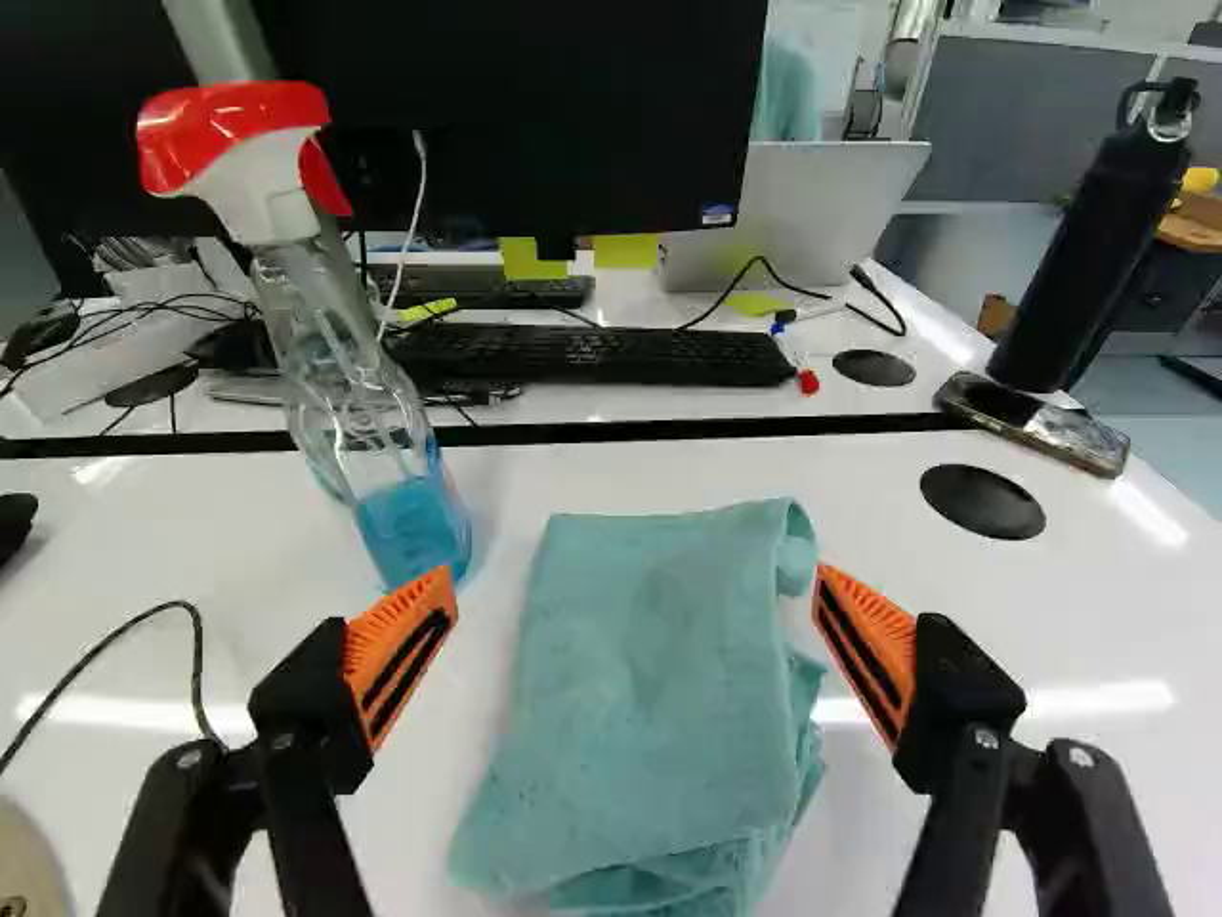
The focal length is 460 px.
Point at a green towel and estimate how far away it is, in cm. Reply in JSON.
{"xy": [655, 772], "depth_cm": 18.3}
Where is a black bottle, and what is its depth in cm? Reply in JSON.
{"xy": [1066, 316], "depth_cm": 44.5}
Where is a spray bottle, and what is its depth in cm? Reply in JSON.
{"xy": [231, 144], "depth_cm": 16.3}
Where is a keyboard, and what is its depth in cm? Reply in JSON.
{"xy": [434, 352], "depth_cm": 49.2}
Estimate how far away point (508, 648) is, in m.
0.276
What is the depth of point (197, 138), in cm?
15.4
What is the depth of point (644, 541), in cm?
30.6
